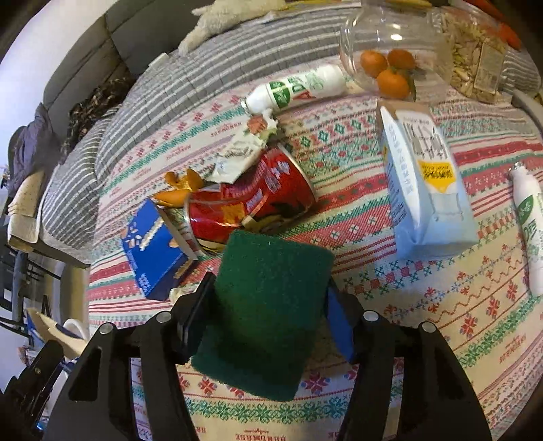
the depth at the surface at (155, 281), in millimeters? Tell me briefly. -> The surface at (155, 281) has a depth from the camera of 151 millimeters.
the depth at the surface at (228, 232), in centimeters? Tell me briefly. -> From where the picture was taken, the surface at (228, 232) is about 12.6 centimeters away.
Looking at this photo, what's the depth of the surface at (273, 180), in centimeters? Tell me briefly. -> The z-distance from the camera to the surface at (273, 180) is 12.5 centimeters.
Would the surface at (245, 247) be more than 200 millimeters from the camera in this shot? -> no
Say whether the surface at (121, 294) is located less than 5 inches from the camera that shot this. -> no
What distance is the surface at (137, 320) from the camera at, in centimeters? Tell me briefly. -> The distance from the camera to the surface at (137, 320) is 17.0 centimeters.
